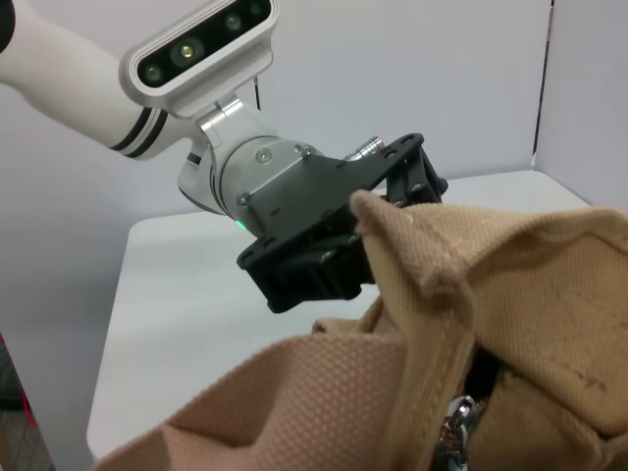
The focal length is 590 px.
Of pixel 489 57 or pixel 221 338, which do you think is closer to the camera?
pixel 221 338

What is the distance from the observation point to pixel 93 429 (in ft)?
1.59

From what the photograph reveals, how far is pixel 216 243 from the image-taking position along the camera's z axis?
2.376 ft

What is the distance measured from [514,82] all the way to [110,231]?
1.888 feet

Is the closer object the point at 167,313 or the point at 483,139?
the point at 167,313

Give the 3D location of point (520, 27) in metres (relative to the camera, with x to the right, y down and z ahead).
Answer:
(0.258, -0.270, 0.773)

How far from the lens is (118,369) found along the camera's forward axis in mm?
541

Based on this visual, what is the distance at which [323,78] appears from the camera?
0.76 metres

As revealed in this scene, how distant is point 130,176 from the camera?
745mm

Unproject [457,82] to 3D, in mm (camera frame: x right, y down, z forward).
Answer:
(183, -206, 799)

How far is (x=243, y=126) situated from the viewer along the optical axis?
0.899 feet

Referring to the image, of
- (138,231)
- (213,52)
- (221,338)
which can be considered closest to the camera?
(213,52)

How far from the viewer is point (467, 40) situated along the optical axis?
0.77 meters

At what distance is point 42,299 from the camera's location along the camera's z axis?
2.689ft

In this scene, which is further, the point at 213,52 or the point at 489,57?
the point at 489,57

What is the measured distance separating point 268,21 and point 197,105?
4.8 centimetres

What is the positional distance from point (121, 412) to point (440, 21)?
0.58 m

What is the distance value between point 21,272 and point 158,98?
0.64 metres

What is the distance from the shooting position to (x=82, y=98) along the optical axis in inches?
13.90

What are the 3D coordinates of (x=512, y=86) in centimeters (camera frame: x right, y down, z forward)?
(26.2, -20.5, 81.7)

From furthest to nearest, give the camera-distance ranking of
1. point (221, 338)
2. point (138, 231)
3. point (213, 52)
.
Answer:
1. point (138, 231)
2. point (221, 338)
3. point (213, 52)

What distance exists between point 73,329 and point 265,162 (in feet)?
2.32

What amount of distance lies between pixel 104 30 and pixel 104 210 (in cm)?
21.8
